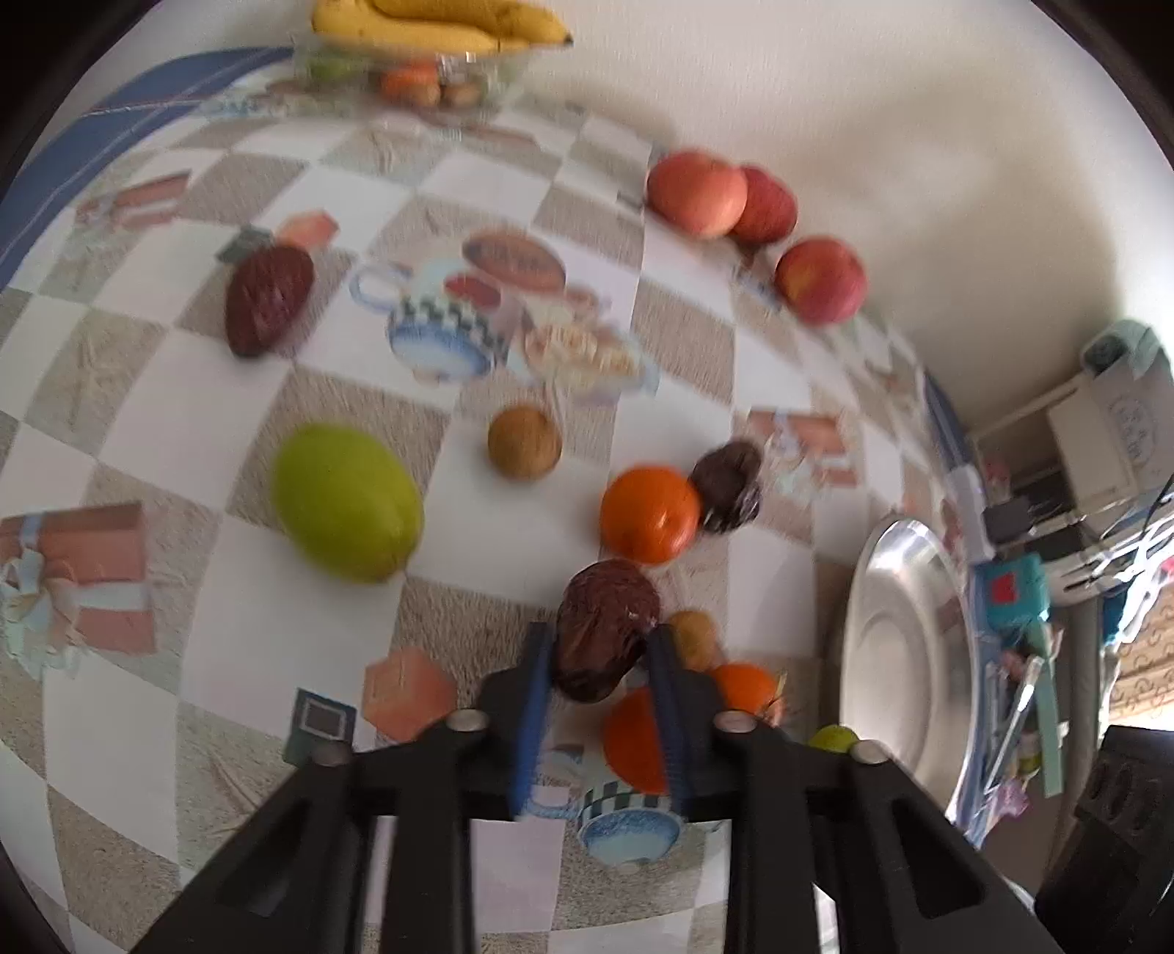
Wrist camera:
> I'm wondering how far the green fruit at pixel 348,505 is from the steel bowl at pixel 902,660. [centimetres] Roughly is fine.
My estimate is 34 cm.
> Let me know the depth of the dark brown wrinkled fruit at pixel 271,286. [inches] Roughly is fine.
Depth: 4 in.
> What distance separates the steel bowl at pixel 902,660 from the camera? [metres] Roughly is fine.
Looks like 0.26 m.
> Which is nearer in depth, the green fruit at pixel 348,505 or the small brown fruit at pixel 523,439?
The green fruit is the nearer one.
